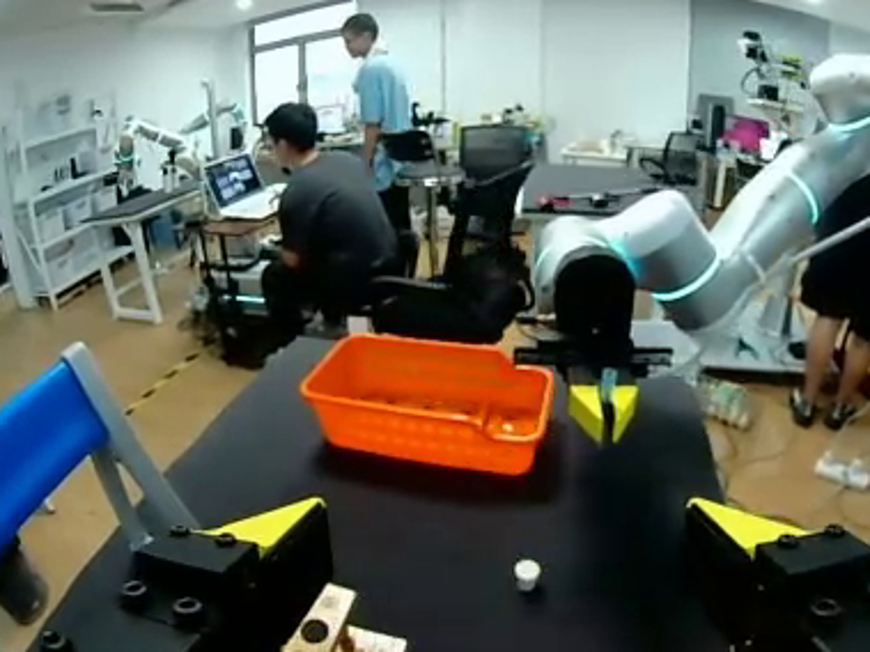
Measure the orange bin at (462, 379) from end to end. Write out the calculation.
Actual span ≈ 32.1 cm
Edge pixels: (304, 385), (550, 417)
Span in pixels = √((550 - 304)² + (417 - 385)²) = 248 px
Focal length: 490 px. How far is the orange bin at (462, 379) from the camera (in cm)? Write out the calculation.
Distance = focal length · actual span / span in pixels = 490 · 32.1 / 248 = 63.4 cm
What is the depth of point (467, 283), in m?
1.48
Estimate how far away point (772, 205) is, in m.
0.53
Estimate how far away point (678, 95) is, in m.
4.57
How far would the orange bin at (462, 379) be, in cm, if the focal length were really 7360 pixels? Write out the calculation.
Distance = focal length · actual span / span in pixels = 7360 · 32.1 / 248 = 952.6 cm
